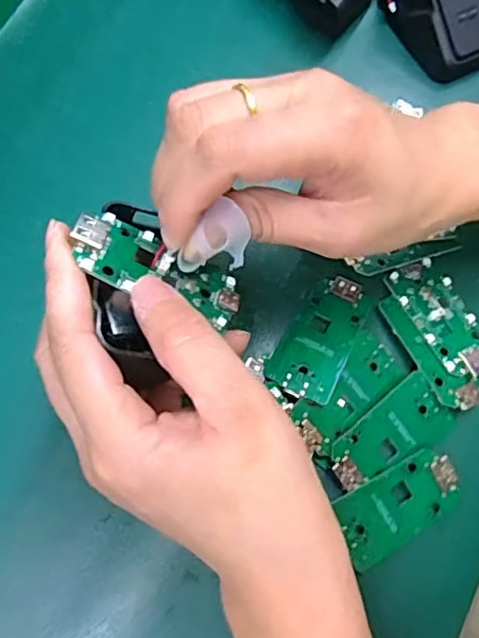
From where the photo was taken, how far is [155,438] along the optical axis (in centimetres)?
17.5

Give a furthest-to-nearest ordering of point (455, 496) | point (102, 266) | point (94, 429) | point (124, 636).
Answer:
point (455, 496)
point (124, 636)
point (102, 266)
point (94, 429)

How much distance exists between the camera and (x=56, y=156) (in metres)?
0.301

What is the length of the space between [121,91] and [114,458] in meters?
0.224

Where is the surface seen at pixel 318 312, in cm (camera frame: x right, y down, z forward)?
(3.8, -0.4, 29.1)

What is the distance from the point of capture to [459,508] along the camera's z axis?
10.87 inches

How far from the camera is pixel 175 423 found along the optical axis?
182 mm

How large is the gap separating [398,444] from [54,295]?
17.4 centimetres

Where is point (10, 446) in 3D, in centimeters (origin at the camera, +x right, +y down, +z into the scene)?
(-10.5, 5.8, 26.8)

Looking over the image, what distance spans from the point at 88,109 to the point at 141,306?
168mm

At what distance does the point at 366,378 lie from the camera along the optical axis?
285 mm

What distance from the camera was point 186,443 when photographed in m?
0.175

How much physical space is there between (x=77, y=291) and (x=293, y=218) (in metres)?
0.078

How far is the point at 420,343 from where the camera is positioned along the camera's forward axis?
0.953 feet

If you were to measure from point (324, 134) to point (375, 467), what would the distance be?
0.523 feet

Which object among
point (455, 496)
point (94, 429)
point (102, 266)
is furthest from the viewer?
point (455, 496)

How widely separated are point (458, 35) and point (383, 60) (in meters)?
0.041

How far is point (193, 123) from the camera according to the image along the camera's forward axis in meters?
0.183

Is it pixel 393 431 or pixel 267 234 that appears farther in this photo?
pixel 393 431

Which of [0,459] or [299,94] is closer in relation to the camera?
[299,94]

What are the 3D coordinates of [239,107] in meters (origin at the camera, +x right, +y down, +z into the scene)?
(0.000, -0.067, 0.186)

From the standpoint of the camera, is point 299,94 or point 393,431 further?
point 393,431

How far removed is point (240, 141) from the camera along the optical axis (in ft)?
0.570
